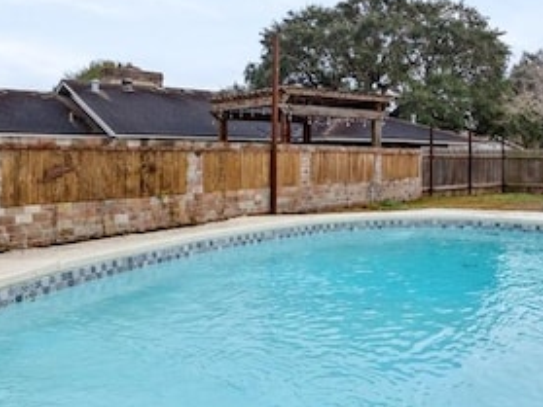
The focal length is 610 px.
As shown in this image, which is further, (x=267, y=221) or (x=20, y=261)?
(x=267, y=221)

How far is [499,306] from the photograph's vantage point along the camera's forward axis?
754cm

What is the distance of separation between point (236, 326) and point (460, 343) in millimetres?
2538

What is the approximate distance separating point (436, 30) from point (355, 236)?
22164 mm

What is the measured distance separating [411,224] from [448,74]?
1811cm

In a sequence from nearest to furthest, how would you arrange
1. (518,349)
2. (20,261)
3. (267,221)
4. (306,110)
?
(518,349) → (20,261) → (267,221) → (306,110)

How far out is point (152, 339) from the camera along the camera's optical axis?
22.4 feet

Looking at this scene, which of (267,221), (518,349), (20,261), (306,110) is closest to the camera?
(518,349)

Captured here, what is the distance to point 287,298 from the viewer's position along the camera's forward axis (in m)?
8.40

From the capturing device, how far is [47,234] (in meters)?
11.1

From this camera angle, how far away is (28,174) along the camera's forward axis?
35.2ft

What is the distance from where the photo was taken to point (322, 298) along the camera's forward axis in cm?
834

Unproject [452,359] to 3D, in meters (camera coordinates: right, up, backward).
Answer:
(1.75, -1.50, -5.76)

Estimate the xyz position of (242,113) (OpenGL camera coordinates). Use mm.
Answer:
(-892, 3062, -21100)

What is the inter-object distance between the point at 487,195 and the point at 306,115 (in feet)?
24.2

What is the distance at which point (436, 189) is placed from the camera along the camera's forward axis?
21.3m

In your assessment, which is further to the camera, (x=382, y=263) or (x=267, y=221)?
(x=267, y=221)

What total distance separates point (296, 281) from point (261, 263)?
5.13 ft

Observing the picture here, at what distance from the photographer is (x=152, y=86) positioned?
90.8ft

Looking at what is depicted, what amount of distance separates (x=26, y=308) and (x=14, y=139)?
3.86 m

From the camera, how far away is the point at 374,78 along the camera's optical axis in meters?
33.2

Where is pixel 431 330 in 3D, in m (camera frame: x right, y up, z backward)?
(1.81, -1.42, -6.74)
